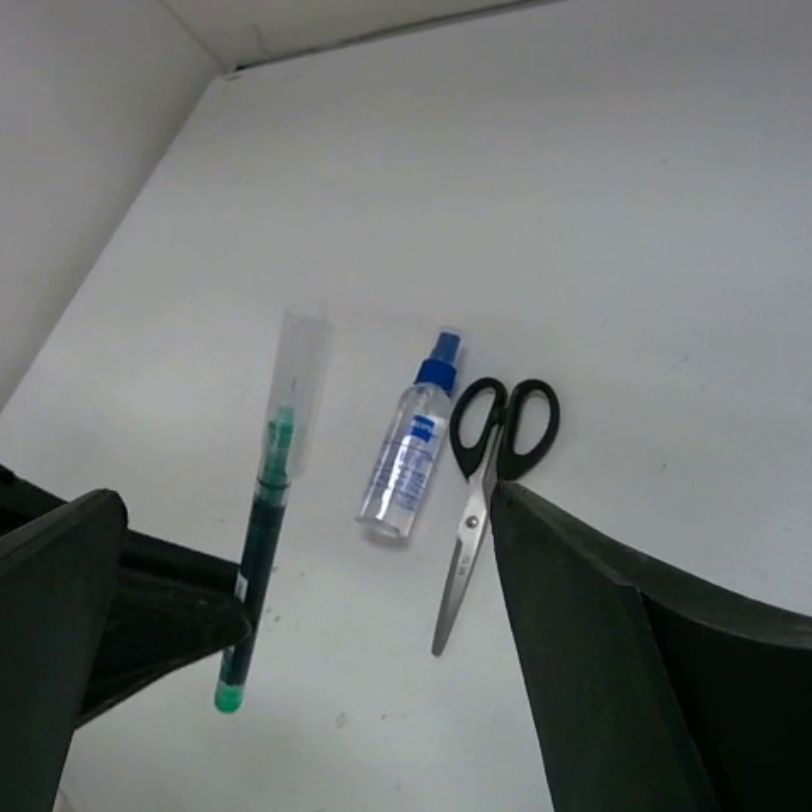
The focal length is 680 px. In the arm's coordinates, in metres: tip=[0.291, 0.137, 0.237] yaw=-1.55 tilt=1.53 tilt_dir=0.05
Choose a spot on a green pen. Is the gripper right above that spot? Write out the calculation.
Green pen: at (295, 407)
Spot straight below the gripper: (602, 701)
Offset right in the picture ≈ -0.006 m
Offset up in the picture ≈ 0.030 m
Picture right, in the arm's axes = (cos(yaw), sin(yaw)) = (cos(-1.55), sin(-1.55)) = (0.021, -1.000)
Picture up, in the arm's axes = (-sin(yaw), cos(yaw)) = (1.000, 0.021)
Move = offset right · picture right + offset up · picture up = -0.006 · (0.021, -1.000) + 0.030 · (1.000, 0.021) = (0.030, 0.007) m
Goal = tip + move = (0.291, 0.137) + (0.030, 0.007) = (0.321, 0.144) m
Distance to move = √(0.030² + 0.007²) = 0.031 m
Lined up (within 0.02 m)? 0.031 ≥ 0.02, so no
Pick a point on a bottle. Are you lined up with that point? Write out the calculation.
Bottle: at (407, 451)
Spot straight below the gripper: (602, 701)
Offset right in the picture ≈ -0.067 m
Offset up in the picture ≈ 0.139 m
Picture right, in the arm's axes = (cos(yaw), sin(yaw)) = (cos(-1.55), sin(-1.55)) = (0.021, -1.000)
Picture up, in the arm's axes = (-sin(yaw), cos(yaw)) = (1.000, 0.021)
Move = offset right · picture right + offset up · picture up = -0.067 · (0.021, -1.000) + 0.139 · (1.000, 0.021) = (0.138, 0.070) m
Goal = tip + move = (0.291, 0.137) + (0.138, 0.070) = (0.429, 0.207) m
Distance to move = √(0.138² + 0.070²) = 0.155 m
Lined up (within 0.02 m)? 0.155 ≥ 0.02, so no
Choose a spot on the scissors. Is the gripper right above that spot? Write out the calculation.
Scissors: at (491, 460)
Spot straight below the gripper: (602, 701)
Offset right in the picture ≈ -0.027 m
Offset up in the picture ≈ 0.131 m
Picture right, in the arm's axes = (cos(yaw), sin(yaw)) = (cos(-1.55), sin(-1.55)) = (0.021, -1.000)
Picture up, in the arm's axes = (-sin(yaw), cos(yaw)) = (1.000, 0.021)
Move = offset right · picture right + offset up · picture up = -0.027 · (0.021, -1.000) + 0.131 · (1.000, 0.021) = (0.130, 0.030) m
Goal = tip + move = (0.291, 0.137) + (0.130, 0.030) = (0.421, 0.167) m
Distance to move = √(0.130² + 0.030²) = 0.133 m
Lined up (within 0.02 m)? 0.133 ≥ 0.02, so no
